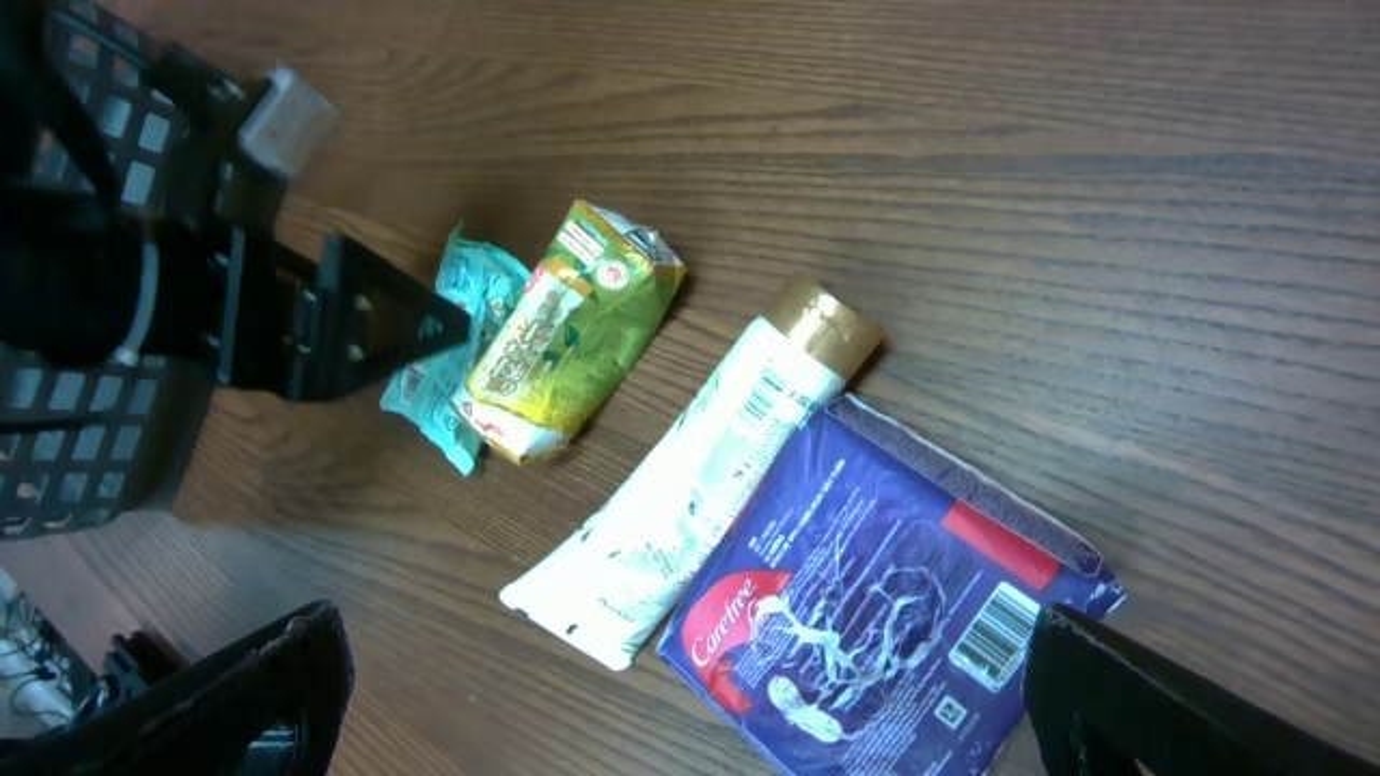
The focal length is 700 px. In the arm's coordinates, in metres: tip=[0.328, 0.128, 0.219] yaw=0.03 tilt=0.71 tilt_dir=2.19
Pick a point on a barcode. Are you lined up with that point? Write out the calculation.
Barcode: pixel (988, 649)
Spot straight below the gripper: (893, 549)
Gap right in the image ≈ 0.030 m
Gap up in the image ≈ -0.031 m
Image right, in the arm's axes = (cos(yaw), sin(yaw)) = (cos(0.03), sin(0.03)) = (1.000, 0.030)
Image up, in the arm's axes = (-sin(yaw), cos(yaw)) = (-0.030, 1.000)
Move = gap right × image right + gap up × image up = 0.030 × (1.000, 0.030) + (-0.031) × (-0.030, 1.000) = (0.031, -0.030) m
Target = tip + move = (0.328, 0.128) + (0.031, -0.030) = (0.359, 0.098) m
Distance to move = √(0.031² + (-0.030)²) = 0.043 m
Lined up (within 0.02 m)? 0.043 ≥ 0.02, so no
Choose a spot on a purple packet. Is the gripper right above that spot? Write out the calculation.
Purple packet: pixel (874, 585)
Spot straight below the gripper: (893, 549)
Gap right in the image ≈ -0.006 m
Gap up in the image ≈ -0.013 m
Image right, in the arm's axes = (cos(yaw), sin(yaw)) = (cos(0.03), sin(0.03)) = (1.000, 0.030)
Image up, in the arm's axes = (-sin(yaw), cos(yaw)) = (-0.030, 1.000)
Move = gap right × image right + gap up × image up = -0.006 × (1.000, 0.030) + (-0.013) × (-0.030, 1.000) = (-0.006, -0.013) m
Target = tip + move = (0.328, 0.128) + (-0.006, -0.013) = (0.322, 0.115) m
Distance to move = √((-0.006)² + (-0.013)²) = 0.014 m
Lined up (within 0.02 m)? 0.014 < 0.02, so yes
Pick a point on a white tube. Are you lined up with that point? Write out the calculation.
White tube: pixel (596, 593)
Spot straight below the gripper: (893, 549)
Gap right in the image ≈ -0.134 m
Gap up in the image ≈ -0.027 m
Image right, in the arm's axes = (cos(yaw), sin(yaw)) = (cos(0.03), sin(0.03)) = (1.000, 0.030)
Image up, in the arm's axes = (-sin(yaw), cos(yaw)) = (-0.030, 1.000)
Move = gap right × image right + gap up × image up = -0.134 × (1.000, 0.030) + (-0.027) × (-0.030, 1.000) = (-0.133, -0.031) m
Target = tip + move = (0.328, 0.128) + (-0.133, -0.031) = (0.195, 0.097) m
Distance to move = √((-0.133)² + (-0.031)²) = 0.137 m
Lined up (within 0.02 m)? 0.137 ≥ 0.02, so no
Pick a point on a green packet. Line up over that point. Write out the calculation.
Green packet: pixel (481, 279)
Spot straight below the gripper: (893, 549)
Gap right in the image ≈ -0.227 m
Gap up in the image ≈ 0.137 m
Image right, in the arm's axes = (cos(yaw), sin(yaw)) = (cos(0.03), sin(0.03)) = (1.000, 0.030)
Image up, in the arm's axes = (-sin(yaw), cos(yaw)) = (-0.030, 1.000)
Move = gap right × image right + gap up × image up = -0.227 × (1.000, 0.030) + 0.137 × (-0.030, 1.000) = (-0.231, 0.130) m
Target = tip + move = (0.328, 0.128) + (-0.231, 0.130) = (0.097, 0.258) m
Distance to move = √((-0.231)² + 0.130²) = 0.265 m
Lined up to begin with (within 0.02 m)? 0.265 ≥ 0.02, so no
